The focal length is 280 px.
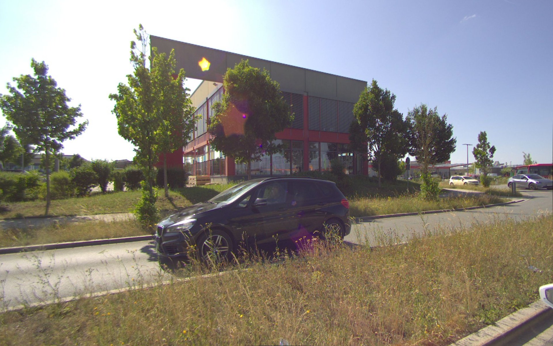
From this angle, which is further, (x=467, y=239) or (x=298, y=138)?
(x=298, y=138)

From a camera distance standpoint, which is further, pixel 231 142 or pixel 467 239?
pixel 231 142

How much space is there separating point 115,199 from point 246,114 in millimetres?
8171

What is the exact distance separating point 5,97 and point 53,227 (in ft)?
25.9

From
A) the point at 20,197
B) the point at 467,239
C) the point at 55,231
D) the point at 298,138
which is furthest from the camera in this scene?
the point at 298,138

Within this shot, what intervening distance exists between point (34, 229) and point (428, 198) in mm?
16561

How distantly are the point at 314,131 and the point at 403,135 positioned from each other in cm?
933

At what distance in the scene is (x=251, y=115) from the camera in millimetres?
16561

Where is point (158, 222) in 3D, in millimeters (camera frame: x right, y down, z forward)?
(-3626, 1384, 8582)

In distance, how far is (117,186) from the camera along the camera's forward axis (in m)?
19.3

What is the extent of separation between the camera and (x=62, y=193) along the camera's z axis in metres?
15.8

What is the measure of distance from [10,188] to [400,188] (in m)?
25.9

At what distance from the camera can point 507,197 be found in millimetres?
19542

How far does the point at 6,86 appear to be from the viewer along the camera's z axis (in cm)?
1235

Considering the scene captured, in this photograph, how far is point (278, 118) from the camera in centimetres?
1695

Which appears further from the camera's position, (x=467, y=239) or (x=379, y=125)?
(x=379, y=125)

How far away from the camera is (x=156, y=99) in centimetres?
918

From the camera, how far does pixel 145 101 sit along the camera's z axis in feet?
29.0

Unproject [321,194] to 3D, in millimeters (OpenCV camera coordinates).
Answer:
(962, 410, 6342)

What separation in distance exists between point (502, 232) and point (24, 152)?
1921 inches

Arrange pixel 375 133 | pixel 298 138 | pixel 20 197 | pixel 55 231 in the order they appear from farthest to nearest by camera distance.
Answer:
pixel 298 138 → pixel 375 133 → pixel 20 197 → pixel 55 231

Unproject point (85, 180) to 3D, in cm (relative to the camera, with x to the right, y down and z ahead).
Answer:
(-1150, 28, 1684)

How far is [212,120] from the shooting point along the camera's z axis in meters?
16.6
